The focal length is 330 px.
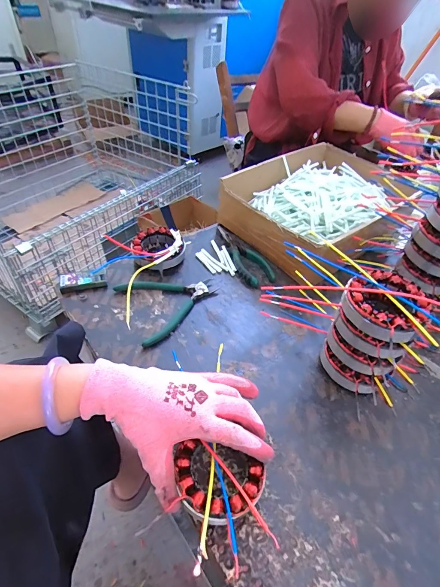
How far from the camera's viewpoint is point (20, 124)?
1529 mm

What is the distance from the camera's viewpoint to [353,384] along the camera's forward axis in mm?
398

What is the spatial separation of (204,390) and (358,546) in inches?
7.83

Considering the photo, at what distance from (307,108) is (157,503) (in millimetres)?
1029

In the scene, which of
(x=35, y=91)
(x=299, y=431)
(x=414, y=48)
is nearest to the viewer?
(x=299, y=431)

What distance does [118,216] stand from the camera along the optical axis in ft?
3.624

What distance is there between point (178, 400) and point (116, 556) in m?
0.669

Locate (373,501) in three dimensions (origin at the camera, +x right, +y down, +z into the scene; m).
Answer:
(0.153, 0.208, 0.327)

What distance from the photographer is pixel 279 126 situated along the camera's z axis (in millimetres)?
957

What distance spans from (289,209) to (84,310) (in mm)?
406

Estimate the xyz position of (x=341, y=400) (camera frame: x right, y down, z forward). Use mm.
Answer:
(149, 131, 401)

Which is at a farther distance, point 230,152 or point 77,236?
point 230,152

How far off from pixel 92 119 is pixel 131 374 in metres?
1.562

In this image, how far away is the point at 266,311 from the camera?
18.97 inches

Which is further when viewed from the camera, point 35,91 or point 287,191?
point 35,91

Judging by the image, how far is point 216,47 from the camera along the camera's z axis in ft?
5.440

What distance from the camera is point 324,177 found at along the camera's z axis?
673 millimetres

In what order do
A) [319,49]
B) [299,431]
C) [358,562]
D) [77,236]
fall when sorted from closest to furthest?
[358,562] < [299,431] < [319,49] < [77,236]

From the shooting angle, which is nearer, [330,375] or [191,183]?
[330,375]

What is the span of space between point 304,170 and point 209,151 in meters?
1.597

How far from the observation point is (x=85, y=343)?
17.19 inches

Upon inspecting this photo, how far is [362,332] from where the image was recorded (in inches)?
14.06

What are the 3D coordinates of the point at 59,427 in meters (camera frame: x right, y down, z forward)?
(-0.147, 0.123, 0.300)
